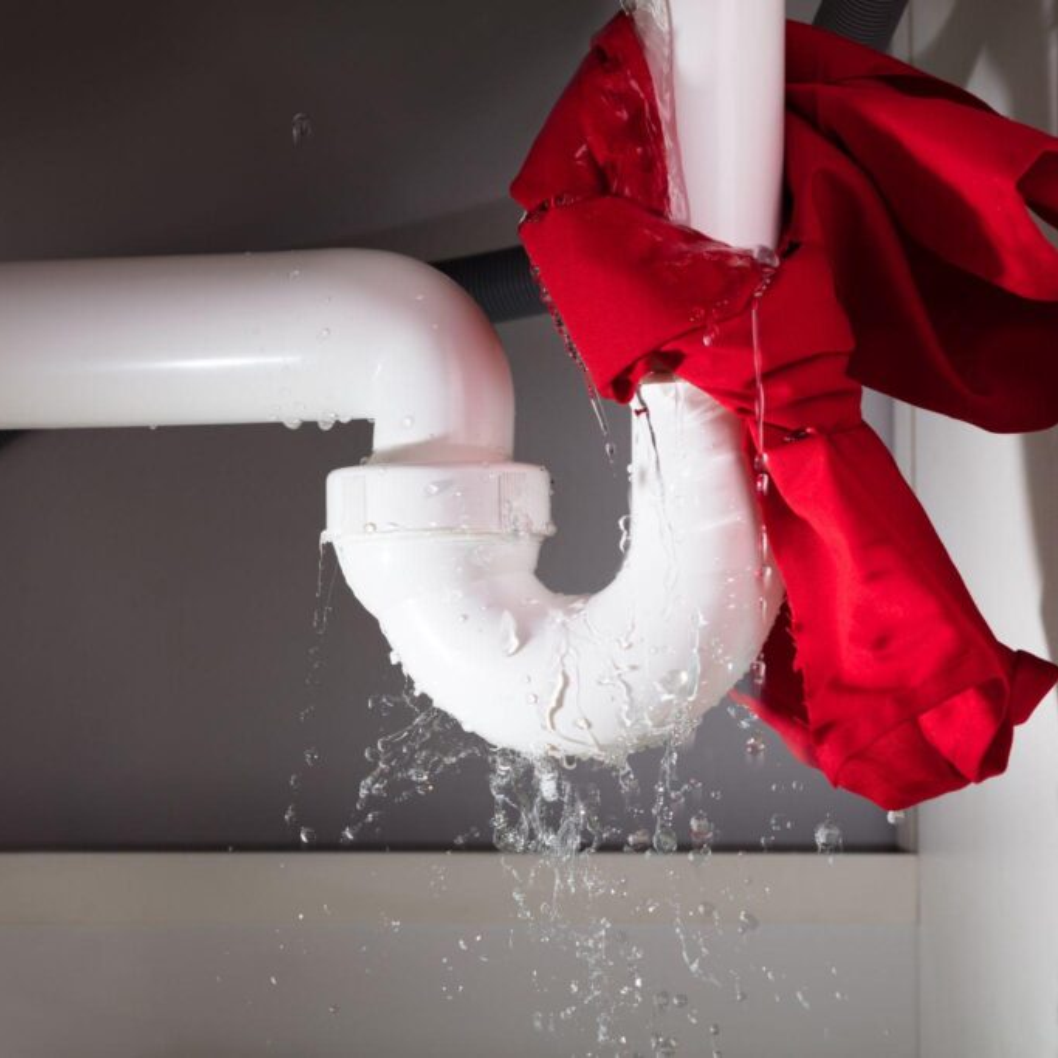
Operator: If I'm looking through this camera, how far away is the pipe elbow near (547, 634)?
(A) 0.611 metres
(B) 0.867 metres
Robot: A
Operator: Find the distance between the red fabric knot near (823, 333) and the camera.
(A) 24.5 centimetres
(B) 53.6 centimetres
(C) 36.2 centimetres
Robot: B
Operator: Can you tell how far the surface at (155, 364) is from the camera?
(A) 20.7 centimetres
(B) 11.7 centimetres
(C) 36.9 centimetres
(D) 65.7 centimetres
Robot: D
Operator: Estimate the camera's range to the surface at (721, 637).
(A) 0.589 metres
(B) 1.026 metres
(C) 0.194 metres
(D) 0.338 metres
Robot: A
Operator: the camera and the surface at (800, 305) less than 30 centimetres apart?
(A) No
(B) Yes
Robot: A
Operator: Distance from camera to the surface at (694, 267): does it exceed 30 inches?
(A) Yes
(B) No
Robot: B
